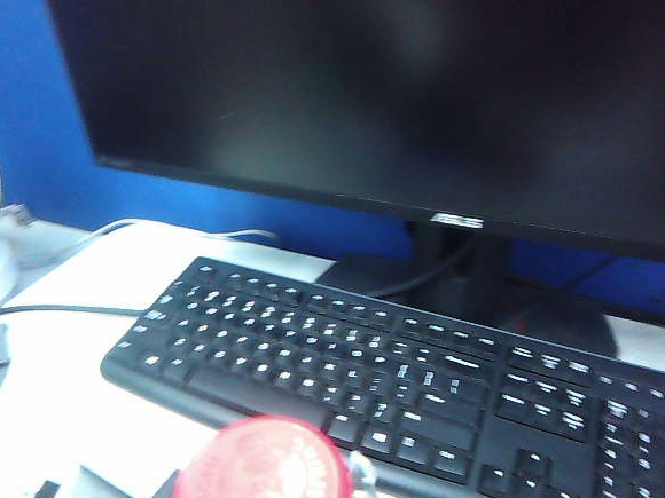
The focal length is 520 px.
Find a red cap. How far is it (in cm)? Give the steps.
Pixel: (267, 487)
Endpoints: (177, 482), (350, 482)
Size in the image = 350 - 177 = 173 px
Actual size ≈ 3.0 cm
Depth = focal length × actual size / size in the image = 520 × 3.0 / 173 = 9.0 cm
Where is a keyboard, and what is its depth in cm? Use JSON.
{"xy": [540, 440], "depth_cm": 33.9}
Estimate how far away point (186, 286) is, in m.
0.475
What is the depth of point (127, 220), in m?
0.649
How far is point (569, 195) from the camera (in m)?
0.312
